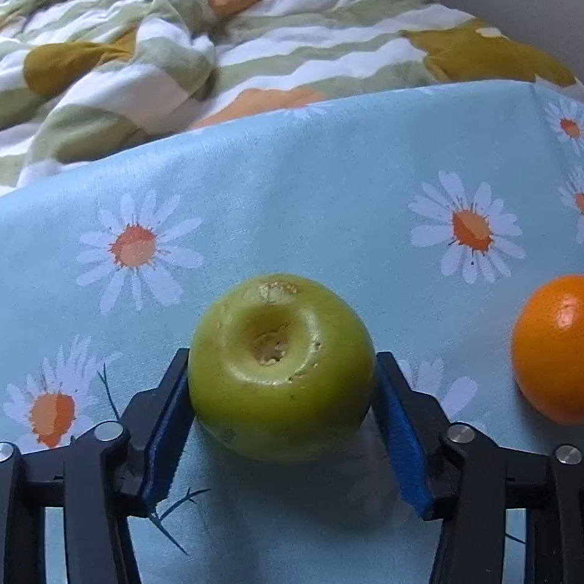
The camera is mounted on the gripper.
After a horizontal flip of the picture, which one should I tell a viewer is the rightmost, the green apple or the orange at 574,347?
the green apple
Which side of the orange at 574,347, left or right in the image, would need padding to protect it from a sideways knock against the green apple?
left
